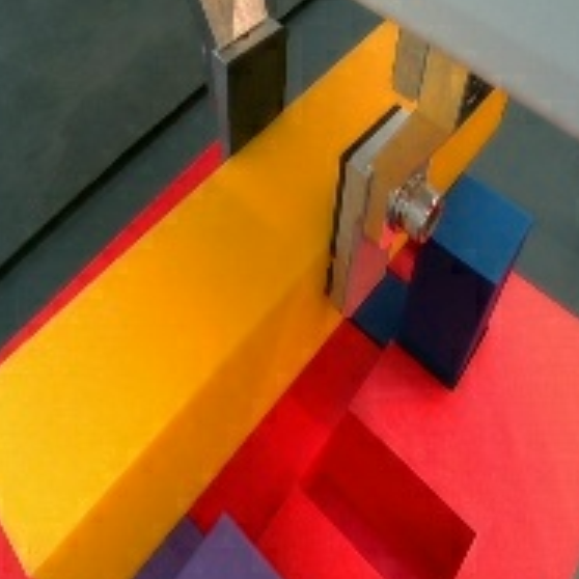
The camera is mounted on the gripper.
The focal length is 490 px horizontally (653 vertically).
Operator: Depth to the surface at (163,446), please. Report lengths in centimetres. Roughly is fine. Number only.
Robot: 10
Operator: Which is at less depth: the surface at (356,216) or the surface at (462,359)?
Robot: surface at (356,216)
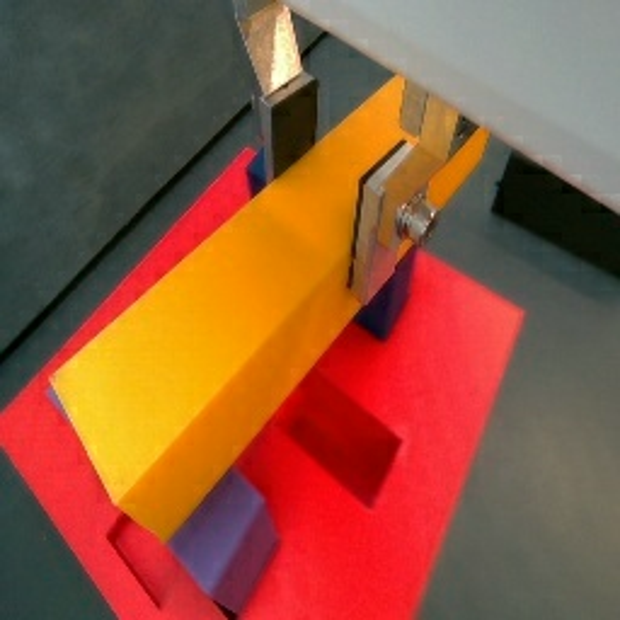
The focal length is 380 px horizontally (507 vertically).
Operator: Depth to the surface at (451,253), please. Report lengths in centimetres. Roughly is fine. Number only.
Robot: 33
Operator: Which is at less depth: the surface at (415,403) or the surface at (260,228)?
Robot: surface at (260,228)
